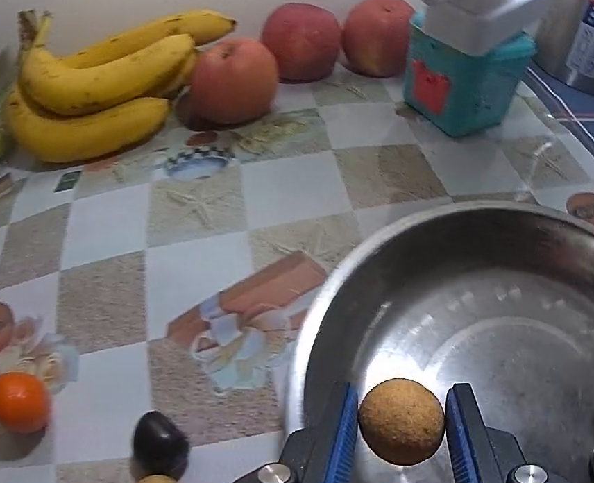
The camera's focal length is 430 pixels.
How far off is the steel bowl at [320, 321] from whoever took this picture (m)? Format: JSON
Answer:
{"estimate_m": 0.186}
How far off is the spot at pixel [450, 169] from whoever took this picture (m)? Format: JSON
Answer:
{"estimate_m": 0.288}
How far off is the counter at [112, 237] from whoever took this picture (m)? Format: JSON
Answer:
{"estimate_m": 0.267}
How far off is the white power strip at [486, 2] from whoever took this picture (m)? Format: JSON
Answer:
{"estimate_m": 0.209}
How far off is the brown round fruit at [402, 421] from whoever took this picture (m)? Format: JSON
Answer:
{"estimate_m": 0.104}
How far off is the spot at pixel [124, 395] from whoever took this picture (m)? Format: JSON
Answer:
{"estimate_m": 0.203}
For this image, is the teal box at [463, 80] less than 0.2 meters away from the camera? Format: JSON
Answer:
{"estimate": false}
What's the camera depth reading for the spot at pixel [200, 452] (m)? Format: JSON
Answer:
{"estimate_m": 0.183}
